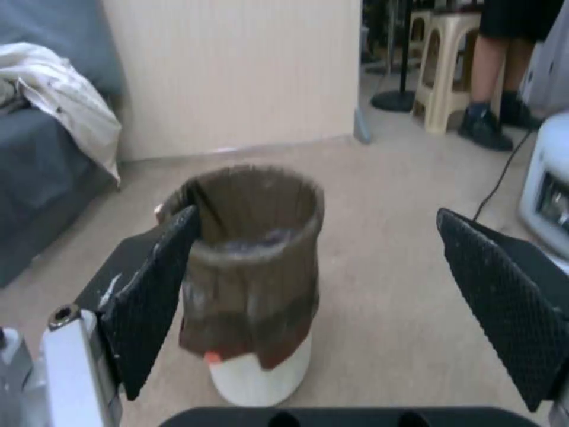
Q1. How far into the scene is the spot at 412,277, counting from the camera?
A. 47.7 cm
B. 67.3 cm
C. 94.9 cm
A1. B. 67.3 cm

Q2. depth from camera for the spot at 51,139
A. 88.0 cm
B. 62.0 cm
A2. A. 88.0 cm

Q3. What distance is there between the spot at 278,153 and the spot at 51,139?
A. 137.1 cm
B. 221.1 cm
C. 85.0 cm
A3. C. 85.0 cm

